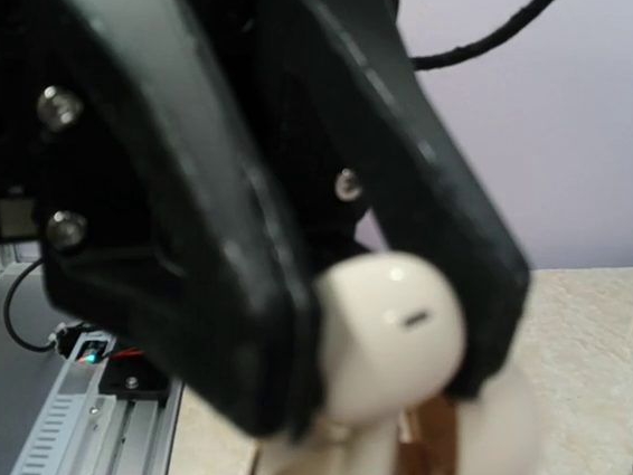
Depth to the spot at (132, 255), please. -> Approx. 96mm
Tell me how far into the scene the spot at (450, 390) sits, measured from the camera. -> Approx. 57mm
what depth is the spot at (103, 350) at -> Approx. 597mm
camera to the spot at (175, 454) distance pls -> Approx. 460mm
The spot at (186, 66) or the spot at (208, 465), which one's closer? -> The spot at (186, 66)
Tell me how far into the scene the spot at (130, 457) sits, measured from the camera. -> Approx. 452mm
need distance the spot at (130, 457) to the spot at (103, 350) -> Approx. 175mm
